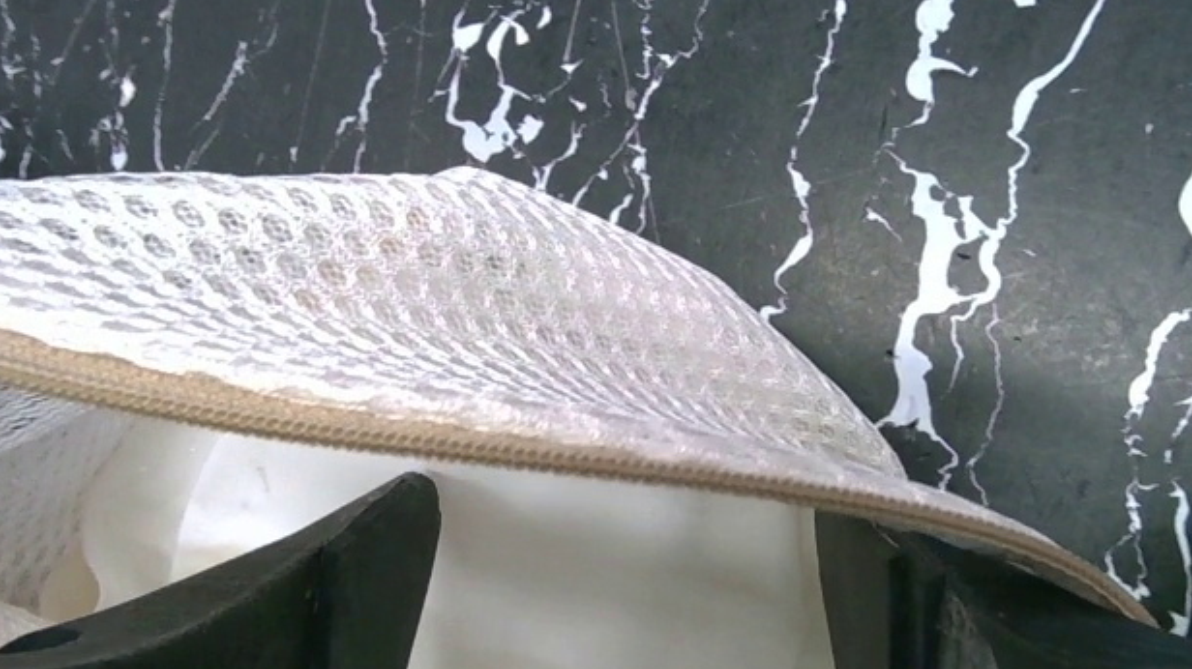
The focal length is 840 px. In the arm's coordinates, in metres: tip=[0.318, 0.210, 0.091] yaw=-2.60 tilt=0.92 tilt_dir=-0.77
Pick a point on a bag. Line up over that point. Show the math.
Bag: pixel (171, 352)
Spot straight below the gripper: (724, 460)
Error right in the picture ≈ -0.018 m
Error up in the picture ≈ 0.022 m
Picture right, in the arm's axes = (cos(yaw), sin(yaw)) = (cos(-2.60), sin(-2.60)) = (-0.857, -0.516)
Picture up, in the arm's axes = (-sin(yaw), cos(yaw)) = (0.516, -0.857)
Move = error right × picture right + error up × picture up = -0.018 × (-0.857, -0.516) + 0.022 × (0.516, -0.857) = (0.027, -0.010) m
New position = tip + move = (0.318, 0.210) + (0.027, -0.010) = (0.345, 0.200) m
Length of the move = √(0.027² + (-0.010)²) = 0.029 m
Lined up before moving (within 0.02 m)? 0.029 ≥ 0.02, so no
